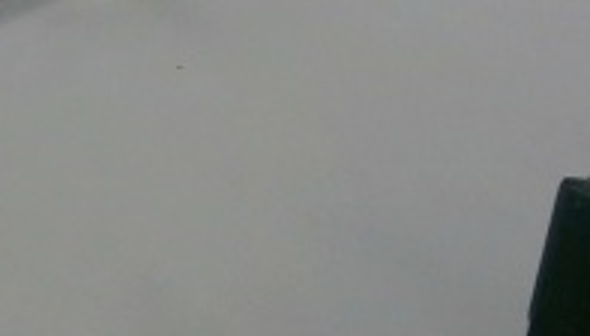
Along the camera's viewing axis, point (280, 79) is 292 mm out.
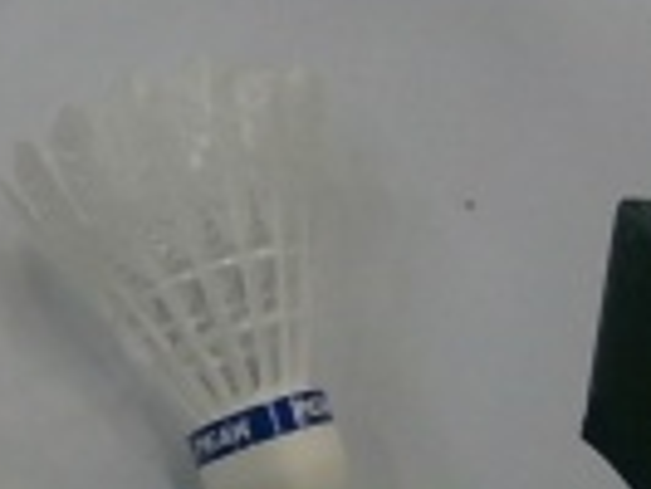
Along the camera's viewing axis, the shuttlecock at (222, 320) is 185 mm out.
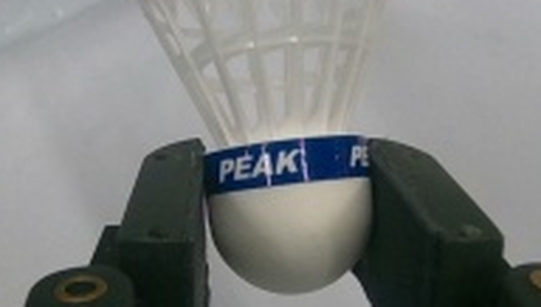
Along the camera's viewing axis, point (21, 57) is 237 mm out.
